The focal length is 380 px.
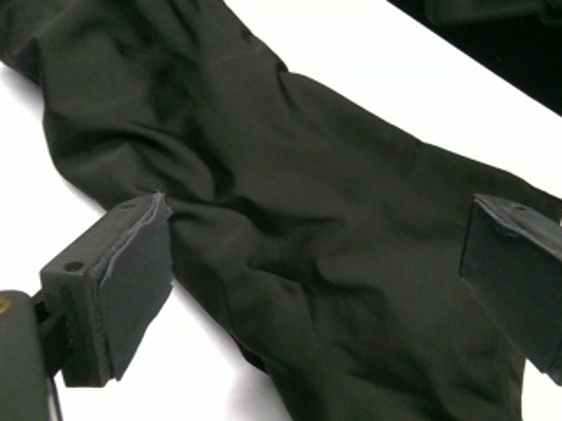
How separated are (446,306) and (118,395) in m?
0.15

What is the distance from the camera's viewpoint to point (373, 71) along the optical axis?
1.186ft

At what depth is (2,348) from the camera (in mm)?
51

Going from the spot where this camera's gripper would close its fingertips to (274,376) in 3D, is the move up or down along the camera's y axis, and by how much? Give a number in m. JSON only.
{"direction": "down", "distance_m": 0.053}

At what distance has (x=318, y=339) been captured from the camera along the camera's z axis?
14.3 cm

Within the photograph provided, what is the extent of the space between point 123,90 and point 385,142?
0.16 meters

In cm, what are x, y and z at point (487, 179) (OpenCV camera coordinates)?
(13.2, -2.0, 23.9)

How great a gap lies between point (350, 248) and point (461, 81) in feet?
0.99

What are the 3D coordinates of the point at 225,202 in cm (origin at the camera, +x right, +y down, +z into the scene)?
(-2.9, -0.4, 20.0)

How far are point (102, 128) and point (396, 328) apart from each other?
16.3cm

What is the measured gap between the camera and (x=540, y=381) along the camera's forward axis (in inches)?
7.37

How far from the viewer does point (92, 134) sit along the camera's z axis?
7.14 inches

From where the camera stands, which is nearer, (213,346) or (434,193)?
(213,346)

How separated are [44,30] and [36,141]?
0.06m

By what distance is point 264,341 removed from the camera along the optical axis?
0.14 m

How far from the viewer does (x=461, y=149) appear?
1.018 feet

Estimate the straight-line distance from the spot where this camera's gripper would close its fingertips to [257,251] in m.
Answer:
0.05

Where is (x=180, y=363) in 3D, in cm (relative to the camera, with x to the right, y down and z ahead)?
(-4.0, 6.1, 15.1)

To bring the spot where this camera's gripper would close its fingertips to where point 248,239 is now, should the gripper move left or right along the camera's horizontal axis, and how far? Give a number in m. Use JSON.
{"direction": "left", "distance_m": 0.026}

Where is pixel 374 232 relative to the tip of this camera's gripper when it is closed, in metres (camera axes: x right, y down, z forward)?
(0.041, 0.005, 0.102)

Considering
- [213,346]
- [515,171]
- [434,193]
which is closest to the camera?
[213,346]

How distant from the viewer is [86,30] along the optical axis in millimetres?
193

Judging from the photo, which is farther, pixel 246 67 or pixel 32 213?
pixel 246 67

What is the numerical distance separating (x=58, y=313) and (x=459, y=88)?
420 mm

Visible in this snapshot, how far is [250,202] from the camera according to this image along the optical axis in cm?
20.7

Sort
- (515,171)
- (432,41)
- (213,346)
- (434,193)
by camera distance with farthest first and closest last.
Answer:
(432,41)
(515,171)
(434,193)
(213,346)

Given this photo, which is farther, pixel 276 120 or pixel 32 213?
pixel 276 120
